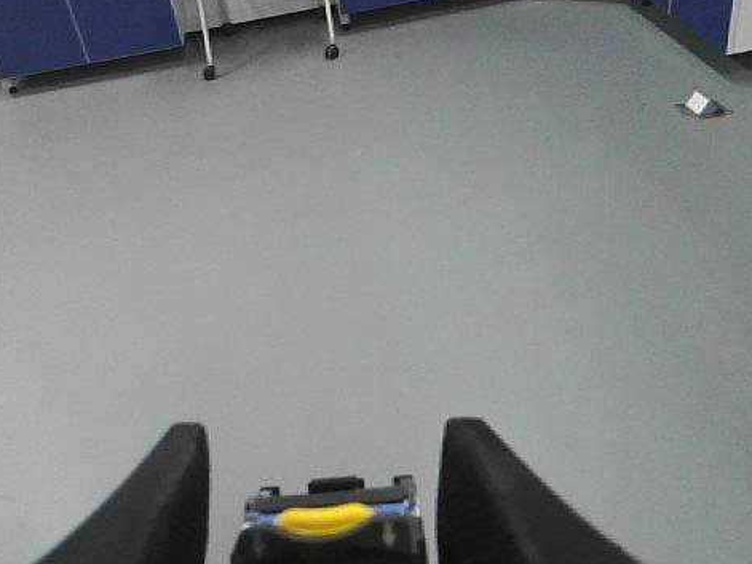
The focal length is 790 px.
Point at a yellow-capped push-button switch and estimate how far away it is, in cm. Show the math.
Pixel: (324, 520)
Edge pixels: (277, 525), (372, 515)
Apparent size = sqrt((372 - 277)^2 + (525 - 515)^2) = 96 px
Actual size: about 1.8 cm
Depth = focal length * actual size / apparent size = 790 * 1.8 / 96 = 14.8 cm
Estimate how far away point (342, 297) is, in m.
1.820
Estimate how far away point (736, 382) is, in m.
1.426
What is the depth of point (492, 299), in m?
1.727
